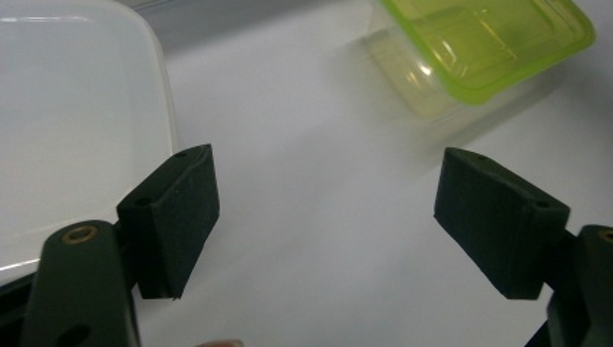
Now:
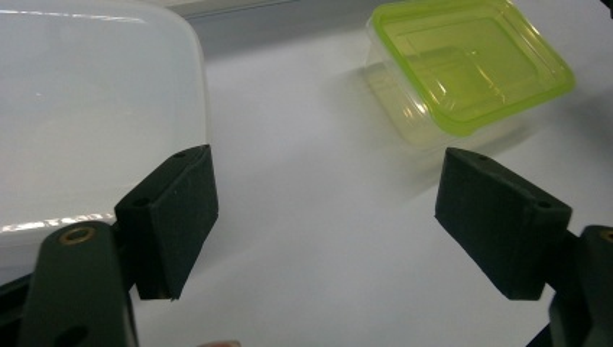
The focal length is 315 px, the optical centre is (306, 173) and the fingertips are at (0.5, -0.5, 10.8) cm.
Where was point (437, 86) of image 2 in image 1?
[446, 50]
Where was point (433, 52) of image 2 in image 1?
[439, 14]
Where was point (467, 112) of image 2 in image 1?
[479, 77]
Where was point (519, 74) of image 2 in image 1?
[533, 31]
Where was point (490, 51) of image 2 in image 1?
[501, 7]
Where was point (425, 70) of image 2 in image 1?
[432, 34]
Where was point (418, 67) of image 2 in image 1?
[424, 31]
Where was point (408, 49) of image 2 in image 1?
[413, 13]
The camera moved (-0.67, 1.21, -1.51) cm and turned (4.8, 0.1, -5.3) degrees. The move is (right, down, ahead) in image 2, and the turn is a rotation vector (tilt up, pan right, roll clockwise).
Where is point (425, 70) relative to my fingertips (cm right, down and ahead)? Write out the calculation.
Match in image 1: (432, 34)
Lens distortion: too large to triangulate
Depth ≈ 21.7 cm
Right of the camera = (x - centre x) × depth / focal length = (425 - 306) × 21.7 / 315 = 8.2 cm
Down from the camera = (y - centre y) × depth / focal length = (70 - 173) × 21.7 / 315 = -7.1 cm
From the fingertips = (right, down, depth) - fingertips = (8.2, -7.1, 21.7) - (0.5, -0.5, 10.8) = (7.7, -6.6, 10.9) cm
Would the fingertips close on that exact spot? no
